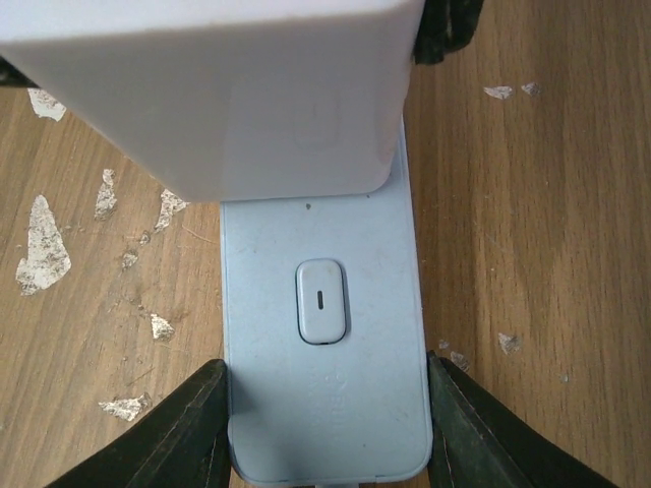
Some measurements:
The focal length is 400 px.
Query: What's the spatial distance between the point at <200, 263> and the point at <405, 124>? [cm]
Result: 8.2
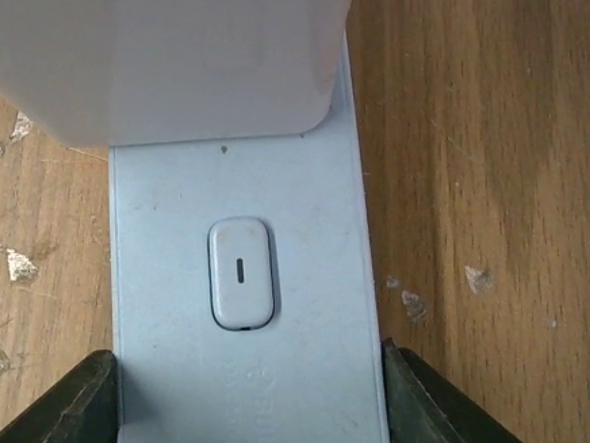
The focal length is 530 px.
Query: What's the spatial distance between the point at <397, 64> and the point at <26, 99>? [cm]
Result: 8.9
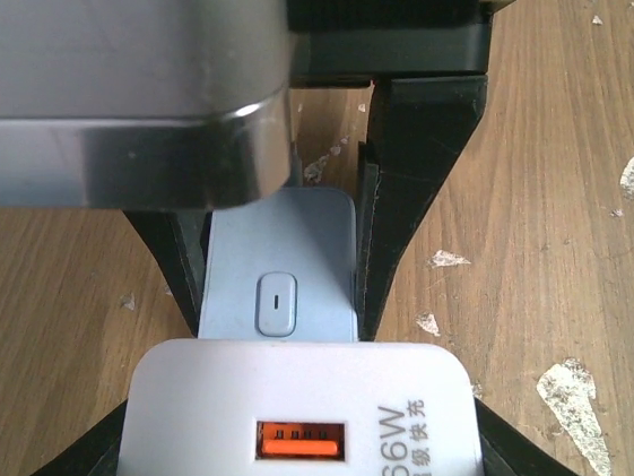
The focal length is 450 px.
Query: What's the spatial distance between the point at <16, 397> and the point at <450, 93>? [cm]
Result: 15.5
